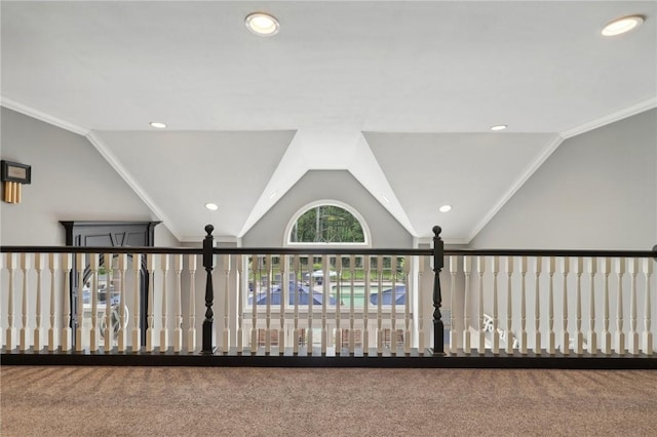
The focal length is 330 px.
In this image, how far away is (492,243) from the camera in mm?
5559

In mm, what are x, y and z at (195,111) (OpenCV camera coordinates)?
(-1277, -1031, 3166)

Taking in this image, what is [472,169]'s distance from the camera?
4.47m

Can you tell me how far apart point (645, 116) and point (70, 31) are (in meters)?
4.45

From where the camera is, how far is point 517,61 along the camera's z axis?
7.14ft

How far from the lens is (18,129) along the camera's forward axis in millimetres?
3088

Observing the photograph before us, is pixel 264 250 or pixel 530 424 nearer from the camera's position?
pixel 530 424

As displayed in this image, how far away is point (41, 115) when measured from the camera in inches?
129

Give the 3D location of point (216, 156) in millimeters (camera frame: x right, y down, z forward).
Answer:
(-1455, -804, 4266)

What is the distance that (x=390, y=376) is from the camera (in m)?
2.14

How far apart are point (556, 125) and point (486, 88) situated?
61.5 inches

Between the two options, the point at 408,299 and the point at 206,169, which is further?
the point at 206,169

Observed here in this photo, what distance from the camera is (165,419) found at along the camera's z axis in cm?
168

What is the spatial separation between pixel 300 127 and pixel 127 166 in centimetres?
252

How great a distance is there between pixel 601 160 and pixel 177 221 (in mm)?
5989

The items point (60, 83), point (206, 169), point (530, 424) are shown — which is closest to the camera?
point (530, 424)

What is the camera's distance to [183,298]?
251 inches

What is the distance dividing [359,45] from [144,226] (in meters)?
4.35

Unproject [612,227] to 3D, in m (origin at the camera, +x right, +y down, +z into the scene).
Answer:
(2.84, 0.09, 3.29)

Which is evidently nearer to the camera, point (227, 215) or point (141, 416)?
point (141, 416)

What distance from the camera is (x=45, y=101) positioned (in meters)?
2.94

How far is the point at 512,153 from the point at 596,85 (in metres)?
1.61

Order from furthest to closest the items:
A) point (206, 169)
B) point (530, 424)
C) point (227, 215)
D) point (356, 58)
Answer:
point (227, 215) → point (206, 169) → point (356, 58) → point (530, 424)
